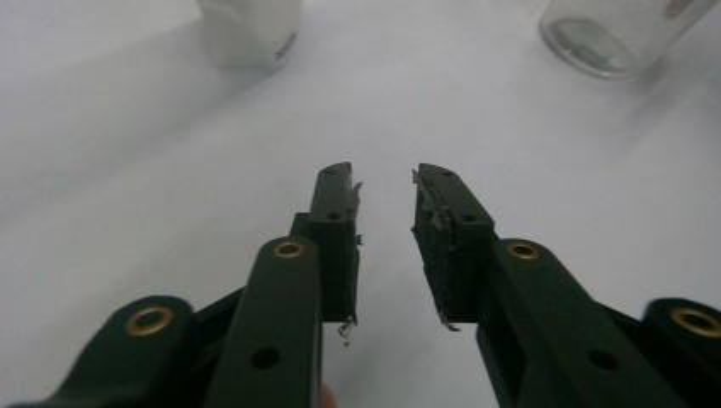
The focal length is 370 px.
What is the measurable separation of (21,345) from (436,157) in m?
0.170

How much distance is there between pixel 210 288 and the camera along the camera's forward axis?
5.09 inches

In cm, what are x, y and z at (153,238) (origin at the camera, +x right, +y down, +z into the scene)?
(-7.5, 1.3, 13.4)

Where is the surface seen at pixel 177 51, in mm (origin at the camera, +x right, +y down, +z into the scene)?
(-91, -76, 183)

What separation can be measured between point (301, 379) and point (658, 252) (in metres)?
0.202

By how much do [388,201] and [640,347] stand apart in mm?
110

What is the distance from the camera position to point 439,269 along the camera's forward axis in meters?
0.086

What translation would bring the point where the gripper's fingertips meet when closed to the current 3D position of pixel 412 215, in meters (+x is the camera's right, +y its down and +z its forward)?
(0.018, 0.009, 0.054)

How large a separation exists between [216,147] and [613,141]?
8.61 inches

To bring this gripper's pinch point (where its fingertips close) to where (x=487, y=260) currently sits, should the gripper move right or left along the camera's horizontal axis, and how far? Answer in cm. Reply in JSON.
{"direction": "right", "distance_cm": 2.2}

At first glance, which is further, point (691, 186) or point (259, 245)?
point (691, 186)

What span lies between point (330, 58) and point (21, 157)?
0.144 m

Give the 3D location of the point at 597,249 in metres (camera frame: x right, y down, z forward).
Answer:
(0.112, 0.021, 0.173)

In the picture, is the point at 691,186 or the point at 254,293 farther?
the point at 691,186

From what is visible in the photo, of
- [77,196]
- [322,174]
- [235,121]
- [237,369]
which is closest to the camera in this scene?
[237,369]

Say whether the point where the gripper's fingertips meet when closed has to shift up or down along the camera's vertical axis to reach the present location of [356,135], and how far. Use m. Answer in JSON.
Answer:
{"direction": "up", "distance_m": 0.029}

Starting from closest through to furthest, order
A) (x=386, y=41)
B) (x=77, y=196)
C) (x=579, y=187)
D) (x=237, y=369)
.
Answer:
(x=237, y=369), (x=77, y=196), (x=579, y=187), (x=386, y=41)

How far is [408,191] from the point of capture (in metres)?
0.168

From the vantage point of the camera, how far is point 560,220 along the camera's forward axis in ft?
0.581

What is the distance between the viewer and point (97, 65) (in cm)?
16.9

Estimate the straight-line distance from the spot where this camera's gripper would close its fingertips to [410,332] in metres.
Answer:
0.060

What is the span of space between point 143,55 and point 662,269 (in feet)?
0.886

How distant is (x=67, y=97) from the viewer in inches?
6.19

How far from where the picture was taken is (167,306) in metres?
0.062

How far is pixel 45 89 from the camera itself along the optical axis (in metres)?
0.157

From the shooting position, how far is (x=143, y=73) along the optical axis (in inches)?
6.78

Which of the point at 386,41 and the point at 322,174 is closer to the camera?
the point at 322,174
